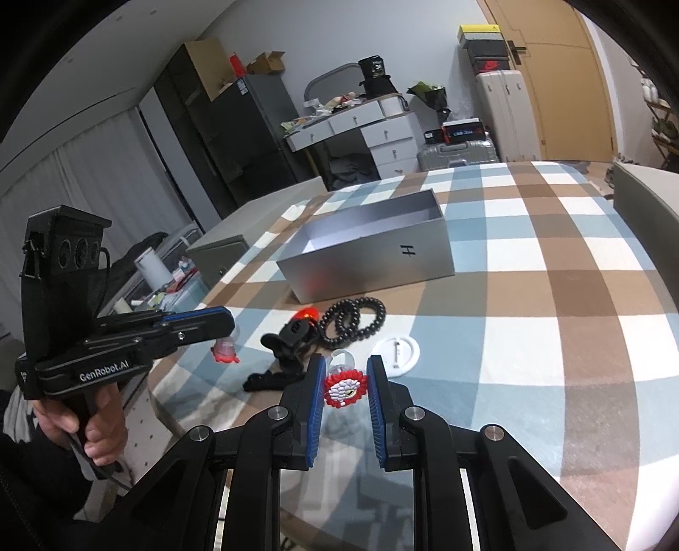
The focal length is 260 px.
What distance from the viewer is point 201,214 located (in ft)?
9.249

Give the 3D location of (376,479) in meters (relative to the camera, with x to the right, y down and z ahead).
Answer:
(0.018, 0.113, 0.131)

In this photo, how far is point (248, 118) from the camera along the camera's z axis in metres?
1.702

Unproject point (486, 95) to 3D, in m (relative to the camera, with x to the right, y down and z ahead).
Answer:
(0.818, -1.170, 1.030)

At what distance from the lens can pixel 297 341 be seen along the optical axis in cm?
21.9

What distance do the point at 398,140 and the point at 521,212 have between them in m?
1.541

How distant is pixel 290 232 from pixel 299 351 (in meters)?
0.392

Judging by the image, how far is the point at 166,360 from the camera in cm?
34.1

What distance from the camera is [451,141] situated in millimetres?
1198

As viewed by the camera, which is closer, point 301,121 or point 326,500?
point 326,500

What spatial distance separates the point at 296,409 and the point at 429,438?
0.044m

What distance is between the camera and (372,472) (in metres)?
0.135

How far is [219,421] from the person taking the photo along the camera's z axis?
0.210m

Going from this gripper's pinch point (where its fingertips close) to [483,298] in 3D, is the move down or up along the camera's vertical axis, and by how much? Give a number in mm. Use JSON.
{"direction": "up", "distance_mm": 33}

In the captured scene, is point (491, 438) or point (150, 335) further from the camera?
point (150, 335)

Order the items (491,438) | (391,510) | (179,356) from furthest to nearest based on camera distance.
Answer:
(179,356) > (391,510) > (491,438)

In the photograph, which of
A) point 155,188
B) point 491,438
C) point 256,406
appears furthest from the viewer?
point 155,188

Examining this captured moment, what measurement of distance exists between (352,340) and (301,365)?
0.051 m

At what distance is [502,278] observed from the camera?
0.219 metres

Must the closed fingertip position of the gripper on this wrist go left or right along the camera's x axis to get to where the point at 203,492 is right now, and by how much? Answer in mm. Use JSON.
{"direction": "left", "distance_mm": 38}

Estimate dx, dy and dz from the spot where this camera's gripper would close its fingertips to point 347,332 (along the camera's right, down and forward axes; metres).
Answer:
(-0.001, -0.003, 0.098)

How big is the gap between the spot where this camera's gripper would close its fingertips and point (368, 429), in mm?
66

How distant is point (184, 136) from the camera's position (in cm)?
207.0

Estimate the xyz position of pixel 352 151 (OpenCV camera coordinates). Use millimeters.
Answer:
(43, -1273, 2079)

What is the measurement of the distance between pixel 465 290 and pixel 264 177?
7.627 ft

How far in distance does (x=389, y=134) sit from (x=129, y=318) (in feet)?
5.895

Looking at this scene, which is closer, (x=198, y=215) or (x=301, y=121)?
(x=301, y=121)
